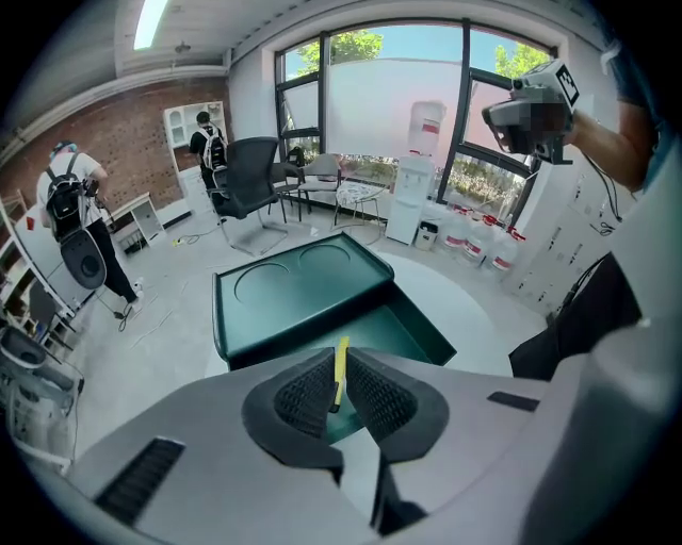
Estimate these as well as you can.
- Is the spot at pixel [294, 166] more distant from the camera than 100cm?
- yes
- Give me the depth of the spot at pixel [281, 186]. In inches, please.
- about 83.0in
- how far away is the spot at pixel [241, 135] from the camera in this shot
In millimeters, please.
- about 2437mm
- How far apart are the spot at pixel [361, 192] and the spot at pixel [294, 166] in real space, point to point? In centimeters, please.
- about 125.5cm
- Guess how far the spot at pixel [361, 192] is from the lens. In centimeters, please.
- about 161.0cm
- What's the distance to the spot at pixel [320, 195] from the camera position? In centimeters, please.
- about 253.1cm
